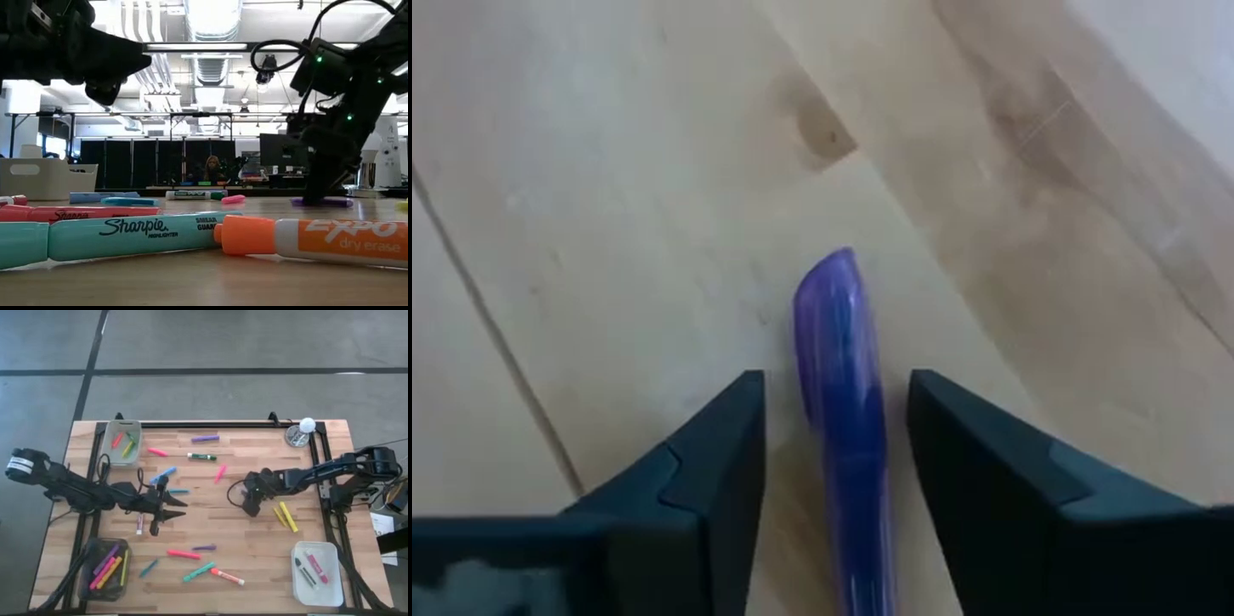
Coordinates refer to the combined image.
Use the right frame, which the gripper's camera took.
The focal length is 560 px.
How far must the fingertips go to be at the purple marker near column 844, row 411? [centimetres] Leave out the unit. 1.1
